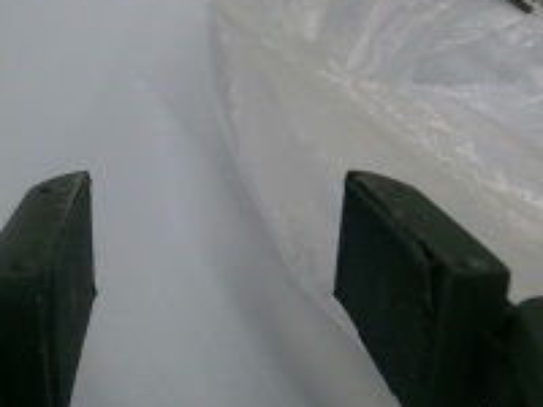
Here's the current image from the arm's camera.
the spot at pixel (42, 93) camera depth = 20.3 centimeters
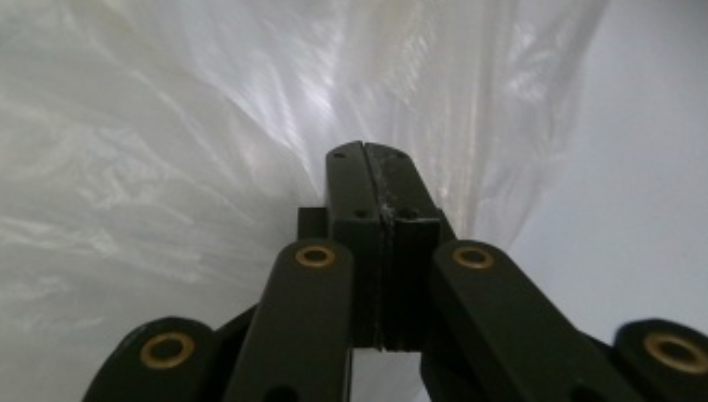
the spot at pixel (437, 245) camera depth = 8.2 centimeters
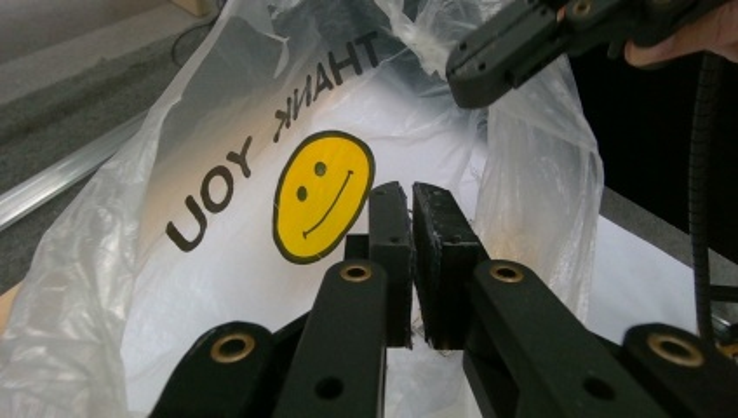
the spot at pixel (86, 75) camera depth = 129.5 centimeters
